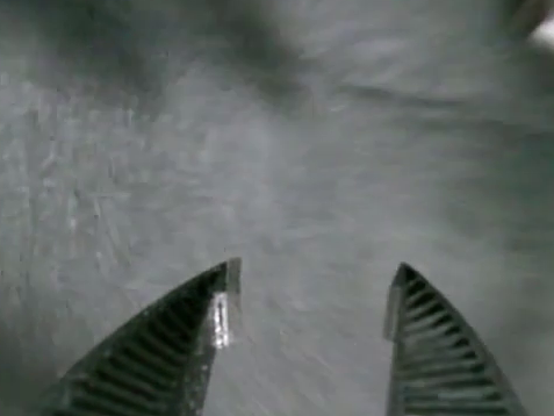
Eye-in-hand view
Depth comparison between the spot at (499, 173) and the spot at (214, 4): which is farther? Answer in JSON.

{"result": "spot at (499, 173)"}

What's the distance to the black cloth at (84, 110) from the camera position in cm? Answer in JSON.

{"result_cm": 14.6}

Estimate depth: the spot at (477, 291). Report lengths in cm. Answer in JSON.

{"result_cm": 17.6}

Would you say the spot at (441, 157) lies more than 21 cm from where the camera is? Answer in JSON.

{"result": false}

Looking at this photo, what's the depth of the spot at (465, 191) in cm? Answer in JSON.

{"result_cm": 15.7}

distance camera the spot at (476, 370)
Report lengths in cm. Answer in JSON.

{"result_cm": 9.3}

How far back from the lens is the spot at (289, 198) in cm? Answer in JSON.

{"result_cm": 15.9}

